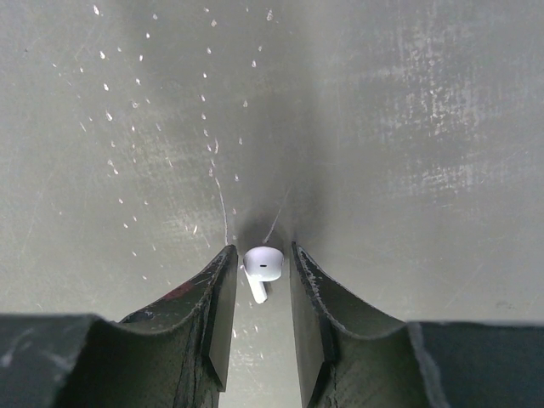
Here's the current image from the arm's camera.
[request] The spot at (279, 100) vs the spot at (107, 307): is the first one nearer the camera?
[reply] Yep
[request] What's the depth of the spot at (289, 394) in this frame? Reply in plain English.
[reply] Roughly 7.4 inches from the viewpoint.
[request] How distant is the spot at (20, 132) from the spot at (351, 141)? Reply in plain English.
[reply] About 5.8 inches.
